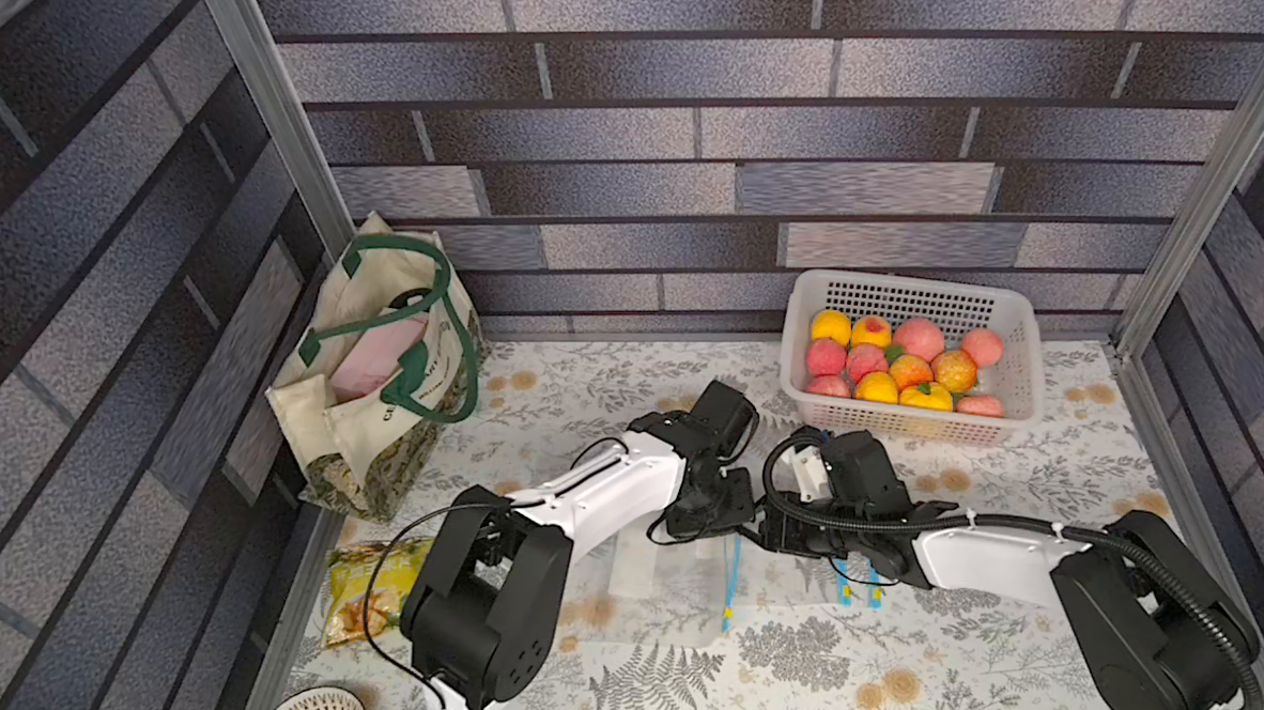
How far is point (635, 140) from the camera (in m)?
1.019
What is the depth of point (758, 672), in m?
0.899
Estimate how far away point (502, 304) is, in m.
1.224
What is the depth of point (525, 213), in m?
1.101
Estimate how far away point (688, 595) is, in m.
0.958
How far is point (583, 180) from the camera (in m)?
1.060
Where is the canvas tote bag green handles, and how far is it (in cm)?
(391, 365), 92.2 cm
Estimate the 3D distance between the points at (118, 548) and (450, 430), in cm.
45.0
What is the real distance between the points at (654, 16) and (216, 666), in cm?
88.4
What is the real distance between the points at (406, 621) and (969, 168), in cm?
89.2
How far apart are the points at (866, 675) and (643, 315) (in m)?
0.648
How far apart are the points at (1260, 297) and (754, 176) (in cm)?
66.1
